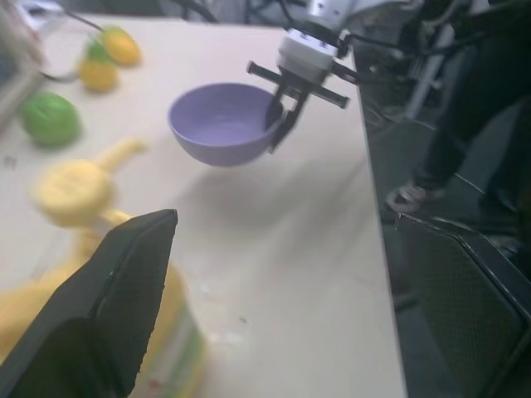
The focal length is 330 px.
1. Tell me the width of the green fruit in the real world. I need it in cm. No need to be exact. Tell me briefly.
I'd say 7 centimeters.
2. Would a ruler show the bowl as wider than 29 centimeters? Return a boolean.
false
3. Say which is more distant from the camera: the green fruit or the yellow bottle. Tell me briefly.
The green fruit is deeper.
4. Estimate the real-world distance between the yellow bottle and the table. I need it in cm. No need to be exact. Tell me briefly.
Estimated: 25 centimeters.
